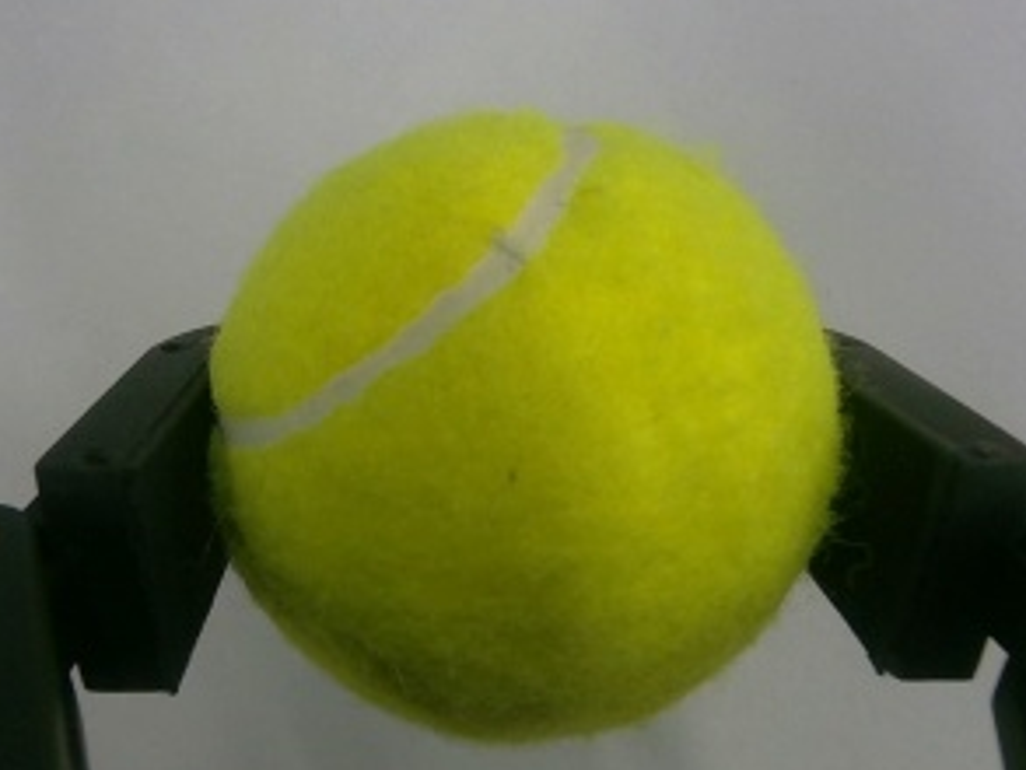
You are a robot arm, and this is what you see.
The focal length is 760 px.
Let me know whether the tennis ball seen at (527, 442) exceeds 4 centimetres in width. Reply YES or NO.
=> YES
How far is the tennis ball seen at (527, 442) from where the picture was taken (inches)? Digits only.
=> 2.5
